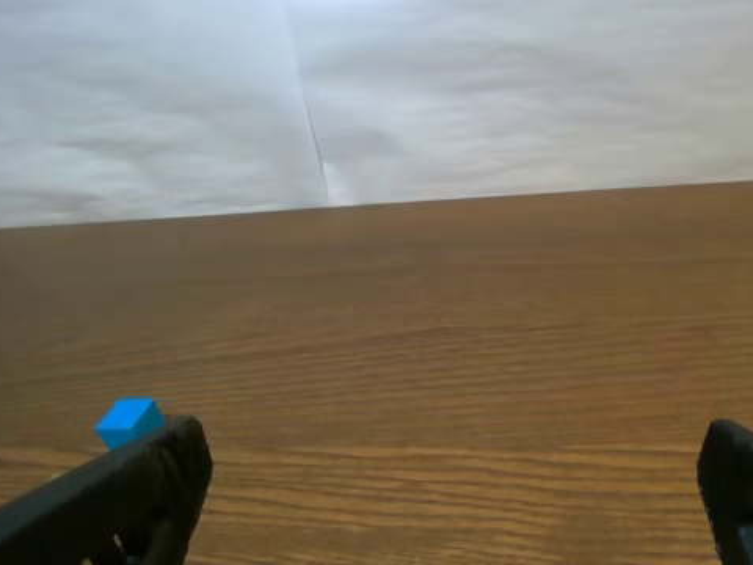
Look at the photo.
Q: Report the distance the small blue cube at <134, 416> lies ahead of the fingertips along the gripper's heading. A rough figure will do.
A: Approximately 177 millimetres.
Q: what sideways move puts the gripper in line with the small blue cube at <134, 416>? A rough figure will do.
A: Probably 211 millimetres left.
